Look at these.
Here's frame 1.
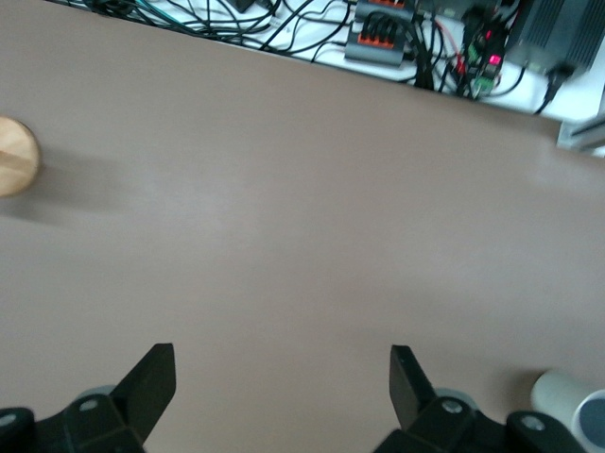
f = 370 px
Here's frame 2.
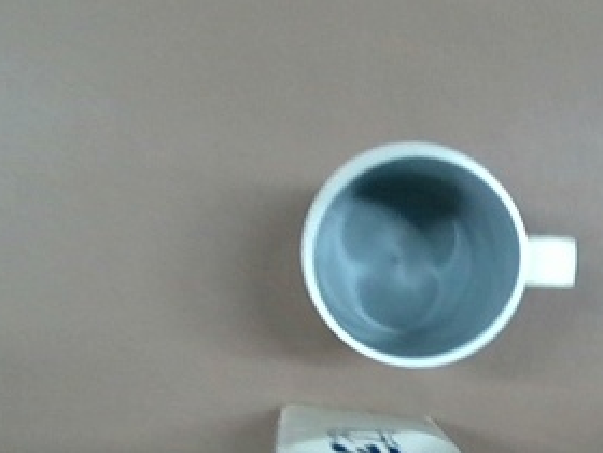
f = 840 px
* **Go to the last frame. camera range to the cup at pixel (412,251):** 39.1 cm
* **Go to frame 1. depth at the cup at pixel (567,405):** 50.5 cm
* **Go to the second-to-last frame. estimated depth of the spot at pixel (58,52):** 59.6 cm
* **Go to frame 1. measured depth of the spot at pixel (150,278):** 58.7 cm
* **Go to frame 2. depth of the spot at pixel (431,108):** 39.5 cm
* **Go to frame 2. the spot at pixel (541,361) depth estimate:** 38.8 cm
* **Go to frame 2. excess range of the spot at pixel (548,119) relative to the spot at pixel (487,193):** 8.6 cm
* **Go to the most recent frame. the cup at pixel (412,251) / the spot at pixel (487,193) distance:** 9.0 cm
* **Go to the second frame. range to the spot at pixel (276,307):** 39.5 cm
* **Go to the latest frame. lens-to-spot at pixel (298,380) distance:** 39.3 cm
